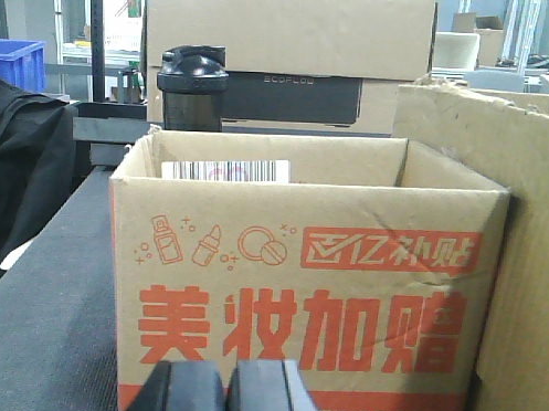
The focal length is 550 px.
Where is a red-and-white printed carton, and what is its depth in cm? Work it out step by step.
Location: (352, 270)
Endpoints: (115, 280), (488, 292)
Size in pixels = √((488 - 115)² + (292 - 280)²) = 373 px
Actual size ≈ 19.6 cm
Depth = focal length × actual size / size in pixels = 550 × 19.6 / 373 = 28.9 cm
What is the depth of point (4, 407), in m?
0.327
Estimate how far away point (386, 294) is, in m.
0.286
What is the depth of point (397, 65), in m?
0.910
